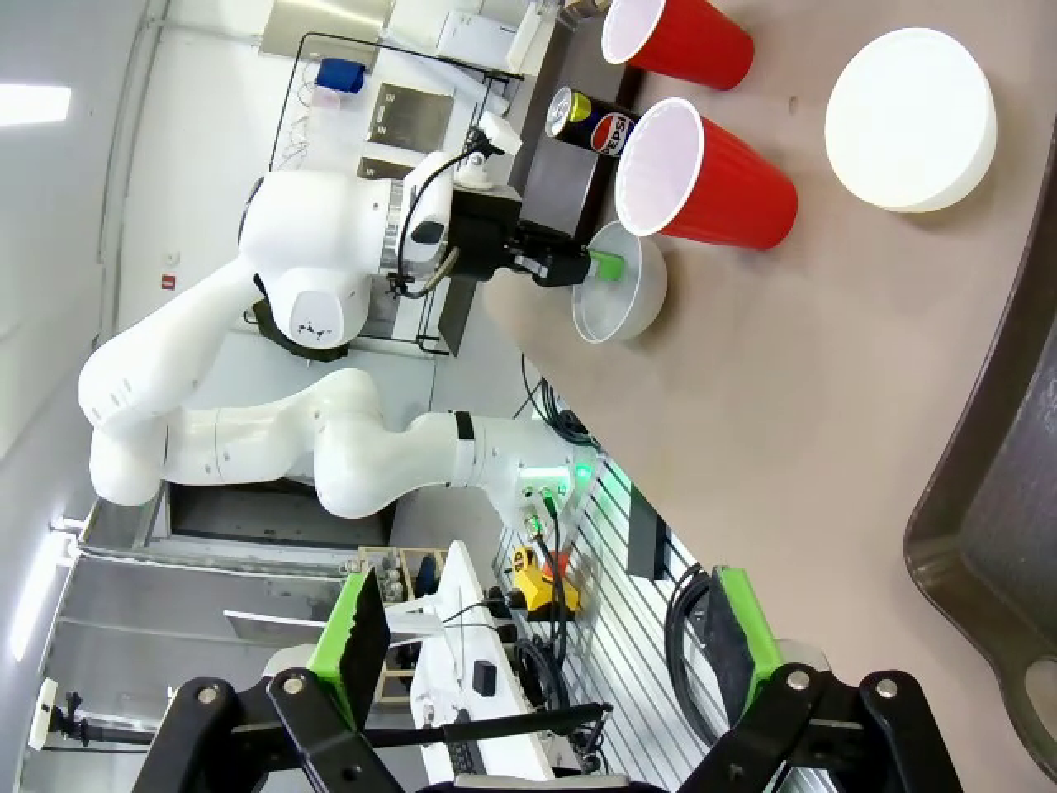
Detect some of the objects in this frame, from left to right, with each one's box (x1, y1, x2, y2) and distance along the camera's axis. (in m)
- blue cloth: [315, 58, 365, 94]; 3.123 m
- yellow power tool: [507, 547, 580, 621]; 0.859 m
- black soda can: [547, 88, 641, 157]; 0.485 m
- red plastic cup: [601, 0, 755, 89]; 0.396 m
- red plastic cup: [616, 97, 798, 249]; 0.399 m
- white round container: [826, 28, 998, 213]; 0.247 m
- dark brown tray: [905, 144, 1057, 780]; 0.242 m

